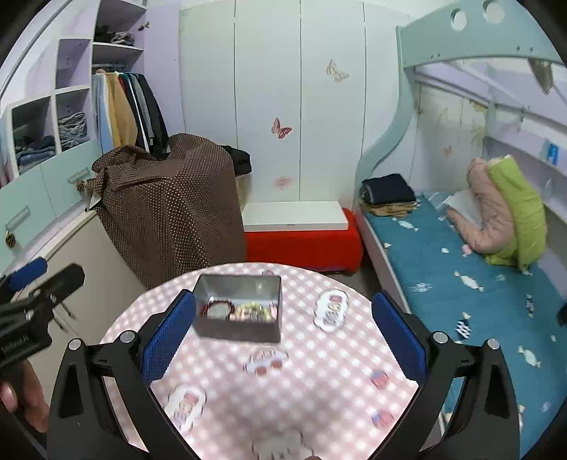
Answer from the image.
Estimate the distance between the camera and the point at (312,236). Measure in inches. 48.1
Depth reading at the point at (237,156) (inches)? 45.0
nearer the camera? the point at (128,130) or the point at (426,168) point at (128,130)
From the camera's point of view, which is nearer: the point at (178,336) or the point at (417,301)? point at (178,336)
Does the point at (427,116) lie beyond 20 inches of the camera? Yes
In three-dimensional space, how far apart are the point at (178,336) and the point at (312,236) (inches)? 45.6
